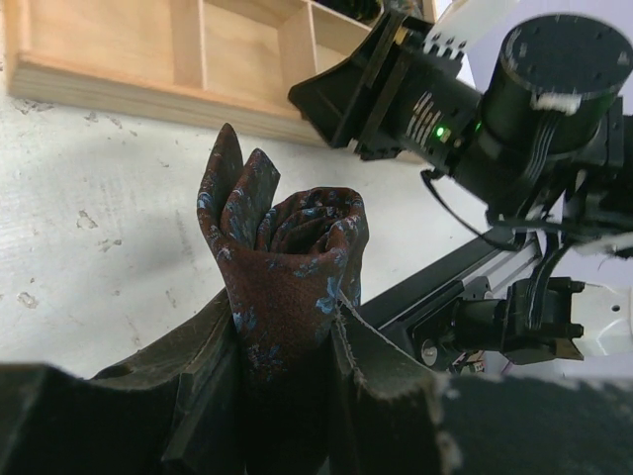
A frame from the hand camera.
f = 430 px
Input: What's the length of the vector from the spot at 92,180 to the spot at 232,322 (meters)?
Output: 0.230 meters
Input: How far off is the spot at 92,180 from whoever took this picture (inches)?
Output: 11.2 inches
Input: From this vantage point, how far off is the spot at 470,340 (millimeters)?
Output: 518 millimeters
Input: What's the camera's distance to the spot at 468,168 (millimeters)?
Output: 275 millimeters
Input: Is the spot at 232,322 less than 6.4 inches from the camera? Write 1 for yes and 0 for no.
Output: 1
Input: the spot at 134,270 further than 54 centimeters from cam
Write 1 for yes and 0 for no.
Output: 0
